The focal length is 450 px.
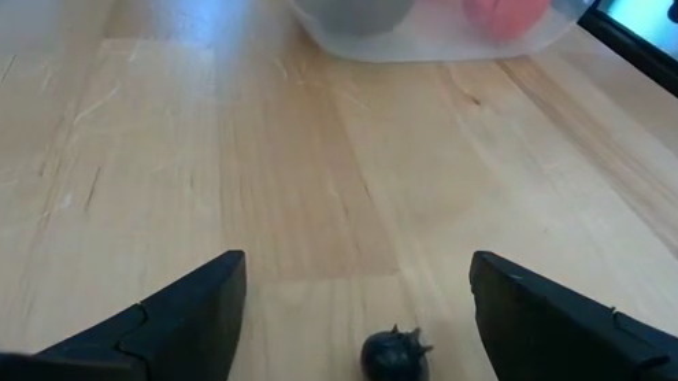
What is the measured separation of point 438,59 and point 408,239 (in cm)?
12.6

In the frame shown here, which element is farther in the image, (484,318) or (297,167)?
(297,167)

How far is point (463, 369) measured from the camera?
0.333ft

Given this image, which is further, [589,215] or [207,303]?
[589,215]

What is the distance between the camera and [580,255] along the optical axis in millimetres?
138

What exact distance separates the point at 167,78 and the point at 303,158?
0.217ft

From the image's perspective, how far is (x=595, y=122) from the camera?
8.00 inches

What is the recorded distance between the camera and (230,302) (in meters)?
0.093

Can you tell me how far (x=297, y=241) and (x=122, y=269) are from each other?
0.045 m

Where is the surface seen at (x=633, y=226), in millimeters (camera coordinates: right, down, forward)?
(98, 12, 153)

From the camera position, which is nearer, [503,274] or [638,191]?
[503,274]

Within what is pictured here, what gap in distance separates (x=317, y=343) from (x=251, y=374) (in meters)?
0.016

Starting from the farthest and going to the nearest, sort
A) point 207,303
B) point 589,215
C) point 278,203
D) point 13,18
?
point 13,18, point 589,215, point 278,203, point 207,303

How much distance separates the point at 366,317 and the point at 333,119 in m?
0.083

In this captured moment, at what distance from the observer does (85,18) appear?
19.1 cm

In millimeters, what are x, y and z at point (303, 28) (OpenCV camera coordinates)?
(-18, -81, 222)

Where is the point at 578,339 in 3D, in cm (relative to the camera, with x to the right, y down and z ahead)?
(3.6, 2.2, 6.8)

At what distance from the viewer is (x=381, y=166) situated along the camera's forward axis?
0.152 meters

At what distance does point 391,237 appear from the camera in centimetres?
12.8

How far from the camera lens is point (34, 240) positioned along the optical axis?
0.104m

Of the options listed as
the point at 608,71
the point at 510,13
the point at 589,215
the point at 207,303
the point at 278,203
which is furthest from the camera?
the point at 608,71

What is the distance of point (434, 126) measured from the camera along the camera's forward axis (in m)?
0.177
